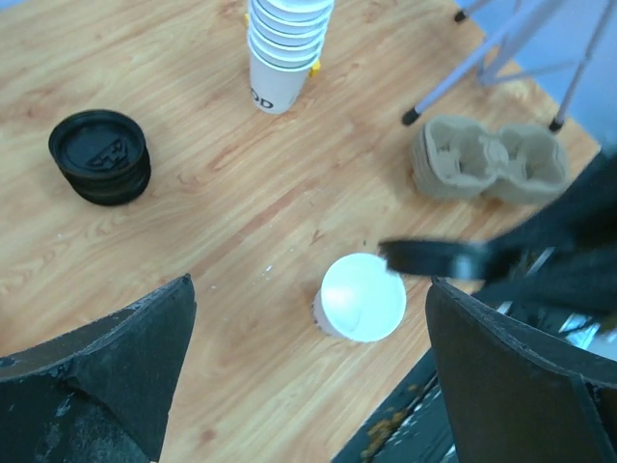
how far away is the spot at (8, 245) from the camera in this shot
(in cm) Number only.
46.4

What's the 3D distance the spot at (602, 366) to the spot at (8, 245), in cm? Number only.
55.0

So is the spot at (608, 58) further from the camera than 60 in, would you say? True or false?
False.

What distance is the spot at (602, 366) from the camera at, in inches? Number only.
3.0

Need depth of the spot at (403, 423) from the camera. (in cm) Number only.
49.3

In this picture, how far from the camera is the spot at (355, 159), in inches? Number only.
23.5

